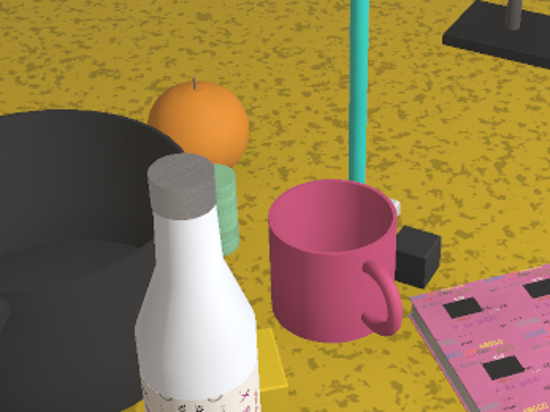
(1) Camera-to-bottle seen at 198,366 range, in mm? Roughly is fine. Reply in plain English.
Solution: The distance from the camera to the bottle seen at 198,366 is 527 millimetres.
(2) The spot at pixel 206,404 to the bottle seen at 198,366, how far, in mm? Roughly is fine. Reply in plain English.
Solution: Measured point to point, the spot at pixel 206,404 and the bottle seen at 198,366 are 26 millimetres apart.
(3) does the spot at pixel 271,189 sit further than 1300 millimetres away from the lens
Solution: Nope
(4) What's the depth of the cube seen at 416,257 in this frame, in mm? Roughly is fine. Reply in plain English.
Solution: In this image, the depth of the cube seen at 416,257 is roughly 764 millimetres.
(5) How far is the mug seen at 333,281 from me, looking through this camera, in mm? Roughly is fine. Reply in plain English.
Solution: The distance from the camera to the mug seen at 333,281 is 704 millimetres.
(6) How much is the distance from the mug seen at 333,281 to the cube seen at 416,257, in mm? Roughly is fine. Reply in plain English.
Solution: The estimated distance from the cube seen at 416,257 to the mug seen at 333,281 is 87 millimetres.
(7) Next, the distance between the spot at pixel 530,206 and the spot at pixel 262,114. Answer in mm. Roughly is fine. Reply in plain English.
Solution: The spot at pixel 530,206 and the spot at pixel 262,114 sit about 269 millimetres from each other.
